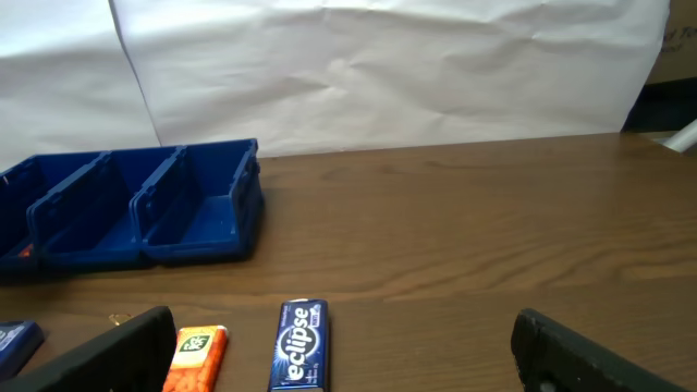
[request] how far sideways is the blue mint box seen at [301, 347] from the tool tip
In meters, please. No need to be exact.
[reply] Left: 0.04 m
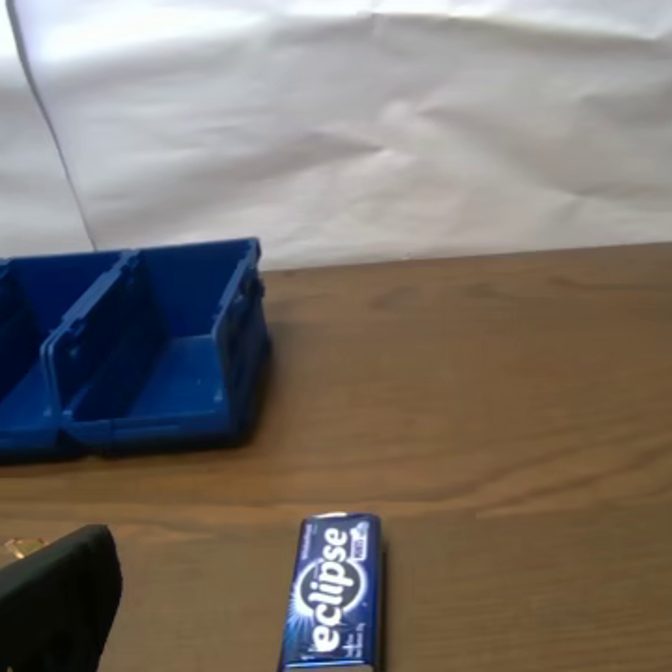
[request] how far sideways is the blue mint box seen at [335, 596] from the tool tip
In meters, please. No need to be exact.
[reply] Left: 0.04 m
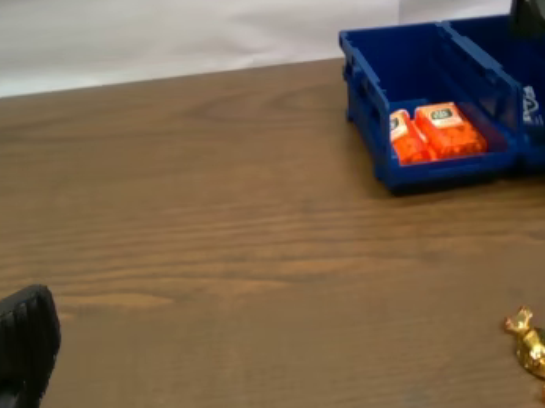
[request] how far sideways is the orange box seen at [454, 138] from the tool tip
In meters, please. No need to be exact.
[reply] Right: 0.11 m
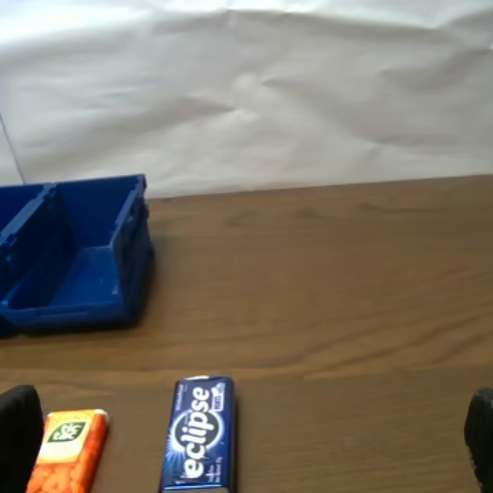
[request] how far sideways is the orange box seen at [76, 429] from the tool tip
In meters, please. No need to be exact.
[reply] Left: 0.11 m
